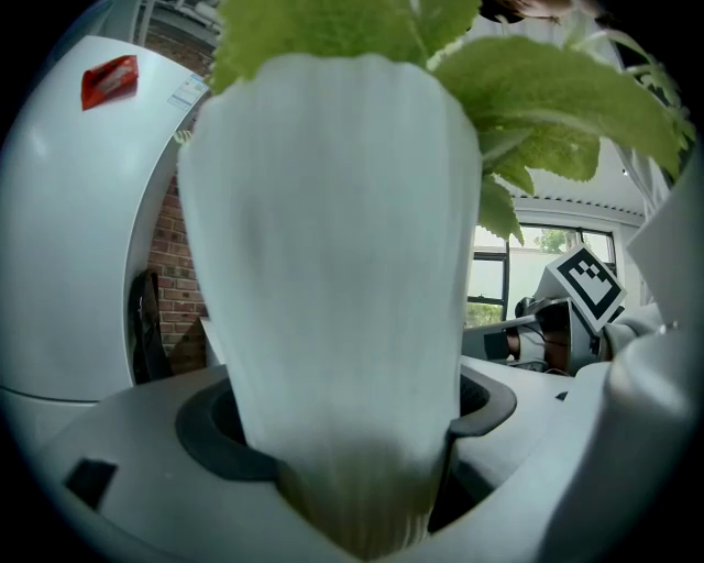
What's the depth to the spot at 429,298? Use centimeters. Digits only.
6.2
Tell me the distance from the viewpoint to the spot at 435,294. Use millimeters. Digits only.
62
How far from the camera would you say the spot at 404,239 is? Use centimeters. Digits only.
5.8
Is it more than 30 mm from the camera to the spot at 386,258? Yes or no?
yes
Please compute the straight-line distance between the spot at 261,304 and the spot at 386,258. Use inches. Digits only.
1.9
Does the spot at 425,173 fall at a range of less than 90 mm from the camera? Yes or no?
yes
